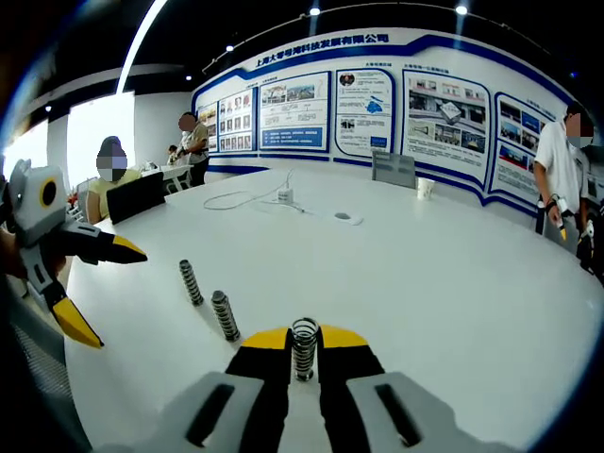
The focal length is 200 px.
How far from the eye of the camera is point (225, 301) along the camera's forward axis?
0.474 ft

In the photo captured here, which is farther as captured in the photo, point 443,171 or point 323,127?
point 323,127

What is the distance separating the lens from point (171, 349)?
13.8cm

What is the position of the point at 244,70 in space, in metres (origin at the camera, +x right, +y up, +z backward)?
(-1.002, 2.693, -2.335)

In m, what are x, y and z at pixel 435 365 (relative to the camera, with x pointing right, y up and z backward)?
(0.125, -0.127, -0.128)

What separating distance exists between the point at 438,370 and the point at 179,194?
2.928 ft

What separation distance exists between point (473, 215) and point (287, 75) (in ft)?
8.869

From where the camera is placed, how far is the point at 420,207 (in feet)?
1.934

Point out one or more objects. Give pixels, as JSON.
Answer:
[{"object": "spring", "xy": [302, 353]}]

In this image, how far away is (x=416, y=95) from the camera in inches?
54.98

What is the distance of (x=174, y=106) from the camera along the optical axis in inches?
122.26

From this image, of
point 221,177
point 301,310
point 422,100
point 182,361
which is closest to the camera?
point 182,361

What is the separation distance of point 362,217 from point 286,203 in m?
0.203

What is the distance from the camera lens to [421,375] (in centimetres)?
12.3

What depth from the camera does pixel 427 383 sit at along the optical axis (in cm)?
11.3

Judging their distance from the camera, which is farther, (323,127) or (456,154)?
(323,127)

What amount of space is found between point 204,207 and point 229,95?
3.402m

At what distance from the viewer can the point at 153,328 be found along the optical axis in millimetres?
154
